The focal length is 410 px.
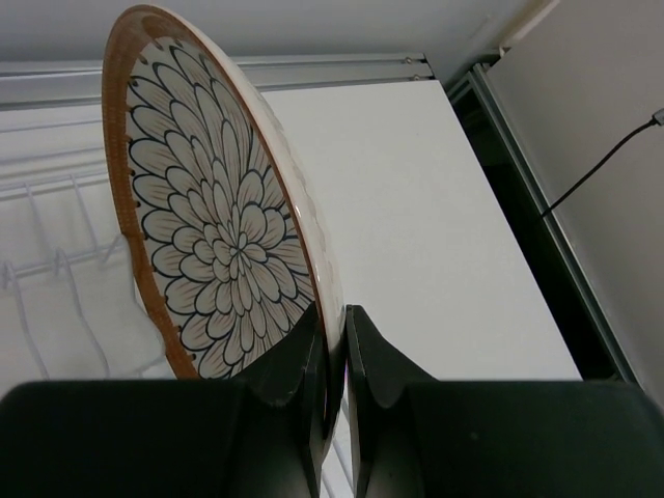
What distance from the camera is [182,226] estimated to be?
0.749ft

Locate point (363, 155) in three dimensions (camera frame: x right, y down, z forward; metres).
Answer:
(0.028, -0.115, 0.476)

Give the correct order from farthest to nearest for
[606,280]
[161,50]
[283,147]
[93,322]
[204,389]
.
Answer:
[606,280] > [93,322] > [161,50] > [283,147] > [204,389]

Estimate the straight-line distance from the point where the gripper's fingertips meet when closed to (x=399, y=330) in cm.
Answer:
28.7

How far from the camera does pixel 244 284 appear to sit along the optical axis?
20.6cm

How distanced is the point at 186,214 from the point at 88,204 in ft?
0.535

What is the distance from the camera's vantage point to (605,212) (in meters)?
0.641

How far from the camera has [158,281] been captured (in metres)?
0.249

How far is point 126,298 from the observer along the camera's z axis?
0.321 meters

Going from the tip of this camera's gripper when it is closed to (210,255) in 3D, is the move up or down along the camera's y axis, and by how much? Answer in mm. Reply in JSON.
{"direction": "up", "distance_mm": 21}

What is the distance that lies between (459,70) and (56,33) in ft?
2.075

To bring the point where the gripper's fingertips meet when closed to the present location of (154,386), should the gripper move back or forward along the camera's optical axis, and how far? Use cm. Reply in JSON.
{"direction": "back", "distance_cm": 11.5}

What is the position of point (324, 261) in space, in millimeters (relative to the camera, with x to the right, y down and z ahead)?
(-4, 2, 110)

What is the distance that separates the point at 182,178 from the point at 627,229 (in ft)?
2.189

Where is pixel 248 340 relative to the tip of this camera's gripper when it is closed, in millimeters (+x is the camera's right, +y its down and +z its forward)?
(-46, 25, 68)

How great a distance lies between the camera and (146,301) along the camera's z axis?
255mm

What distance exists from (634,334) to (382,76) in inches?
22.35

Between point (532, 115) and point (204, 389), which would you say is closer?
point (204, 389)

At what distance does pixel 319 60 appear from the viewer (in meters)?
0.510

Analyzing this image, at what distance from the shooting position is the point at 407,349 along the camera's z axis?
1.377 feet

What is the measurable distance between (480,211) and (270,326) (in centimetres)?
41.2

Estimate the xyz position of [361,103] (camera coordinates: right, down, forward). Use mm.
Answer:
(27, -185, 501)

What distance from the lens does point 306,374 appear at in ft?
0.278

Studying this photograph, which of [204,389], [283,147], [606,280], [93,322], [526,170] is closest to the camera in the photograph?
[204,389]

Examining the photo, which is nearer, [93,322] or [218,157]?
[218,157]

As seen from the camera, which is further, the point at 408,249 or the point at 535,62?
the point at 535,62

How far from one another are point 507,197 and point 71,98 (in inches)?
26.91
